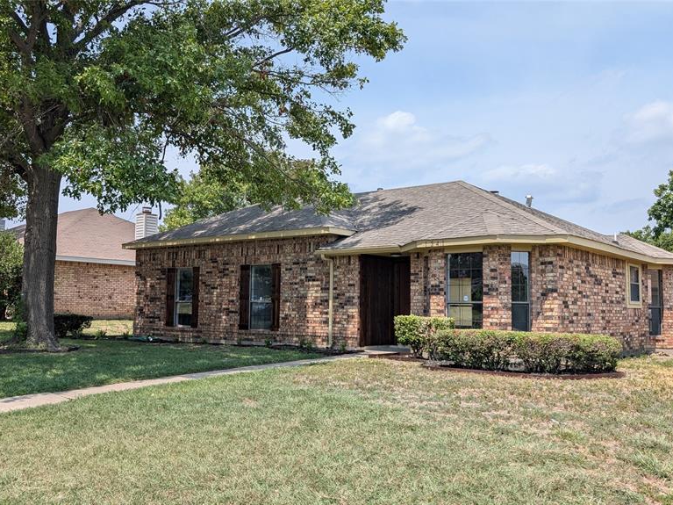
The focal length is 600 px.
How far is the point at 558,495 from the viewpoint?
444 cm

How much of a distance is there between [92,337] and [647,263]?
15544 millimetres

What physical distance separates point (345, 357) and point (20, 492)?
8.80 metres

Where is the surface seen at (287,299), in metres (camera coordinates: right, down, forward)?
(-1.27, 1.22, 15.58)

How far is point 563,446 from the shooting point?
560 cm

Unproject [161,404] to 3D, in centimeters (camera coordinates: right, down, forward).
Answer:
(-212, 184, 731)

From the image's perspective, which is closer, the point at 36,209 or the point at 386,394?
the point at 386,394

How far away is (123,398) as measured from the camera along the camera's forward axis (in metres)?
7.75

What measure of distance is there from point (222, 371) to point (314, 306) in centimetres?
485

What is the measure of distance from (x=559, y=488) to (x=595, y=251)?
31.4 feet

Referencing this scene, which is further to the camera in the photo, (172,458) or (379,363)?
(379,363)

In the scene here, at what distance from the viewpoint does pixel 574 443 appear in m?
5.72

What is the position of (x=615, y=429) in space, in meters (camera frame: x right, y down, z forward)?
(2.91, 1.84, 6.29)

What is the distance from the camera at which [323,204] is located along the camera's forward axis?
14.9 m

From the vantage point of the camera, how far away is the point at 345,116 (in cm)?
1655

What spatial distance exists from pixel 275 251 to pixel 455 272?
17.3 ft

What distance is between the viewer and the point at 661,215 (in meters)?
29.9

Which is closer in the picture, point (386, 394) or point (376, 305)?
point (386, 394)

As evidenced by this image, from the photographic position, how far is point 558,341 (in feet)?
32.4

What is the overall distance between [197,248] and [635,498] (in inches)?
577

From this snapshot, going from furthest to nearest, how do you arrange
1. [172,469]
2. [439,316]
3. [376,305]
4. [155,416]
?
[376,305], [439,316], [155,416], [172,469]

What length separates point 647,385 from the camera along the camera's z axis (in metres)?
8.96

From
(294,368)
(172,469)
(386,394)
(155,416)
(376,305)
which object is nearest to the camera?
(172,469)
